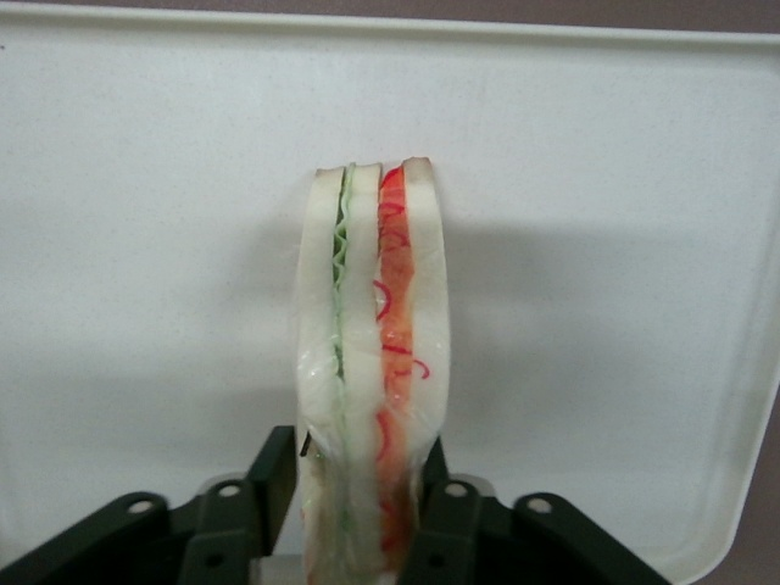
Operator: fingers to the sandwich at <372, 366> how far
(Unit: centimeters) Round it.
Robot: 5 cm
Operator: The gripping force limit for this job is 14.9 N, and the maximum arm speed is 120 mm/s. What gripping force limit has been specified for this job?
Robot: The specified gripping force limit is 14.9 N.
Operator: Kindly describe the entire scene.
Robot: A sandwich in clear wrapping, with layers of white bread and green and reddish-orange fillings, is positioned between the black fingers of a gripper. Beneath it is a white tray with a raised rim and rounded corner. A brownish surface is visible beyond the edges of the tray.
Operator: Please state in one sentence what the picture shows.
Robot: The picture shows a wrapped sandwich held between two black gripper fingers above a white tray.
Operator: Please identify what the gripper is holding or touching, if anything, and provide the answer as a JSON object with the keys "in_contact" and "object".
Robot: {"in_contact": true, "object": "wrapped sandwich"}
